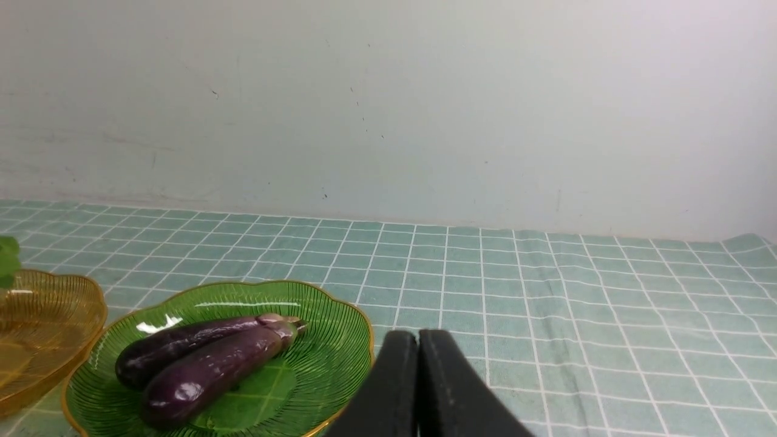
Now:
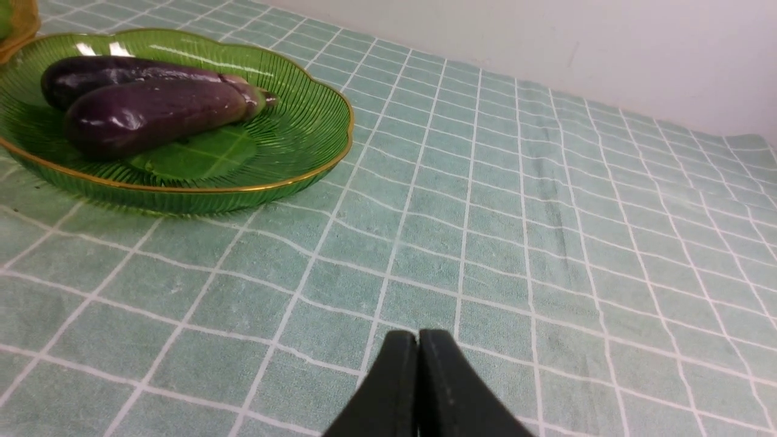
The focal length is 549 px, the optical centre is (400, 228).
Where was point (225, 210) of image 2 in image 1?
out of view
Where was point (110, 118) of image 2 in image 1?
[174, 396]
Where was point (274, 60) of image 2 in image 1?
[299, 288]
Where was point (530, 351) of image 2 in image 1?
out of view
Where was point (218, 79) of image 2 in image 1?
[256, 321]
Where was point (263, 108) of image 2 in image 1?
[296, 336]
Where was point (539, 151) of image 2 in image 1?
[546, 308]
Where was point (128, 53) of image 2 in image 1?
[181, 318]
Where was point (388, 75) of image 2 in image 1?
[399, 261]
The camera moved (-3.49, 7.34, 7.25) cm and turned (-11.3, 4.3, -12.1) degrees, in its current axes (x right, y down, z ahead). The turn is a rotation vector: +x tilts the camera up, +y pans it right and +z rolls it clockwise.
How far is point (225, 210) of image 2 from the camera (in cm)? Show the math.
Same point in image 1: out of view, so can't triangulate
Depth by eye ~ 34.3 cm
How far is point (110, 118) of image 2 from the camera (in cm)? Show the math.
Same point in image 1: (174, 396)
Lens distortion: small
With the camera's turn undone = (174, 396) rotated by (11.3, -4.3, 12.1) degrees = (113, 233)
Disparity in y = 233 - 118 = 115 px
Pixels from centre = 233 - 228 = 5 px
Depth = (focal length * move down - pixels from centre * move ahead) / disparity = (549 * 7.34 - 5 * 7.25) / 115 = (4029.66 - 36.25) / 115 = 3993.41 / 115 = 34.7 cm
